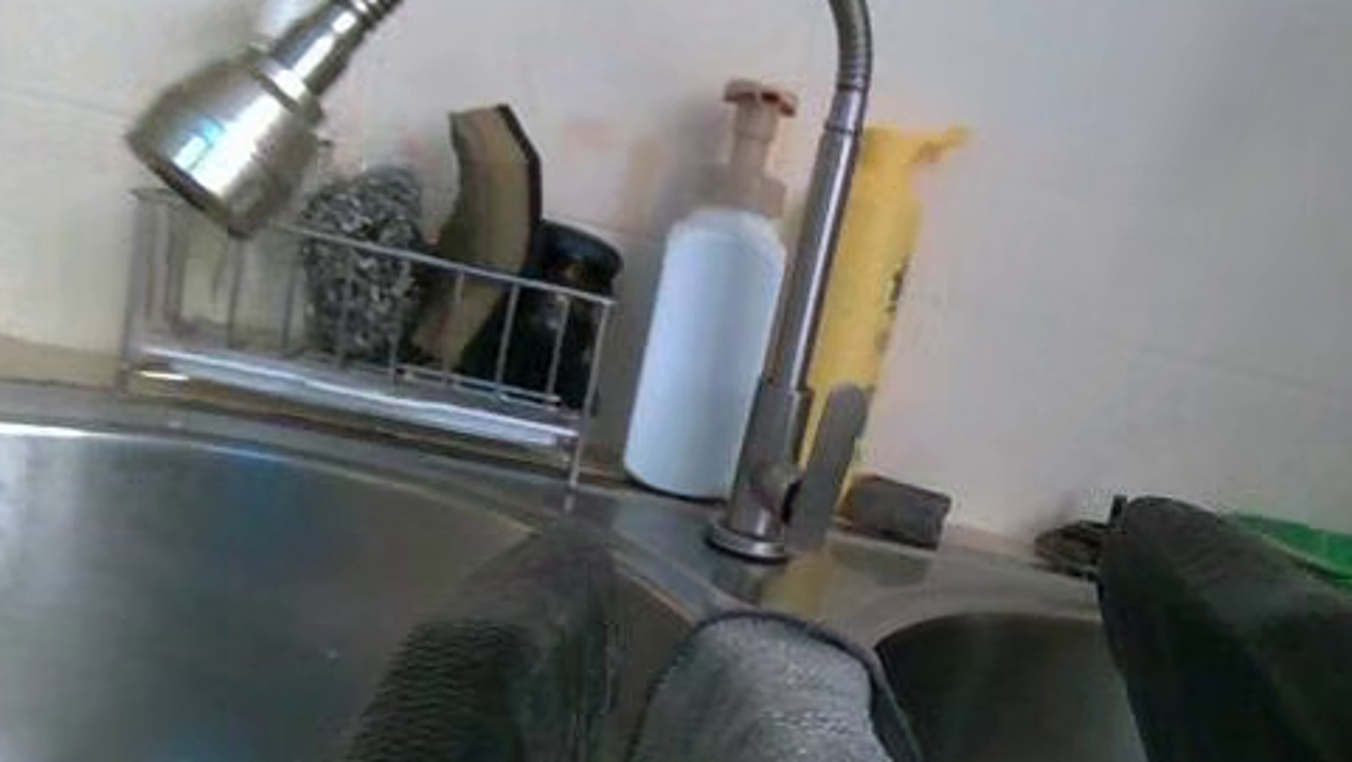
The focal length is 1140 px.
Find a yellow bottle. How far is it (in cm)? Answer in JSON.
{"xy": [884, 215], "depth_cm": 55.1}
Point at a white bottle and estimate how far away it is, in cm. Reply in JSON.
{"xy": [726, 251], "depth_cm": 52.2}
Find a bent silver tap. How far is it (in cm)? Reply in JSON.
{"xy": [226, 136], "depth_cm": 29.5}
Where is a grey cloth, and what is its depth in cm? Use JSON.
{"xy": [771, 715], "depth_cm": 32.8}
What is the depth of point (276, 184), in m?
0.307
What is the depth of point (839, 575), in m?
0.504
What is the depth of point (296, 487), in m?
0.472
